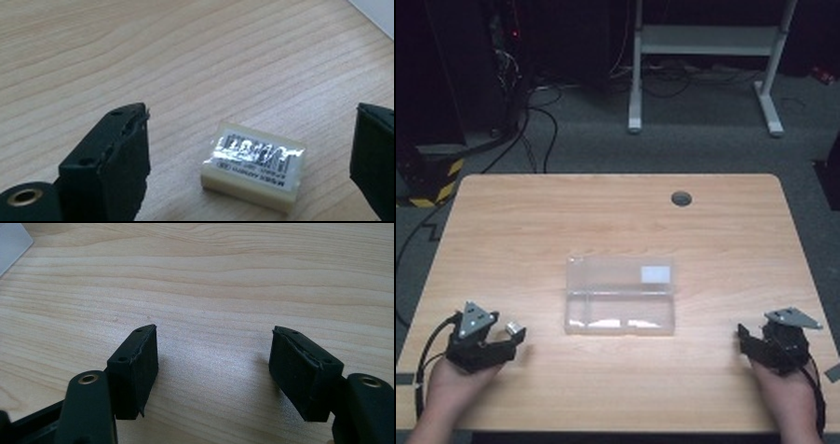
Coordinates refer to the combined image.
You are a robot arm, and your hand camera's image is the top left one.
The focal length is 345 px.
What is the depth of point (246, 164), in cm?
11.6
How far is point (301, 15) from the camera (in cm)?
17.4
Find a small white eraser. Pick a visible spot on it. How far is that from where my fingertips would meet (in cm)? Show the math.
Where the fingertips would meet: pixel (246, 130), depth ≈ 11.4 cm
Small white eraser: pixel (250, 168), depth ≈ 11.5 cm
Forward = object depth − fingertip depth = 11.5 − 11.4 = 0.1 cm
Right of the fingertips ≈ 0.2 cm
Down from the fingertips ≈ 1.3 cm
Straight-line distance = √(forward² + right² + down²) = √(0.1² + 0.2² + 1.3²) = 1.3 cm
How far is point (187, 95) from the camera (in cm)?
14.7
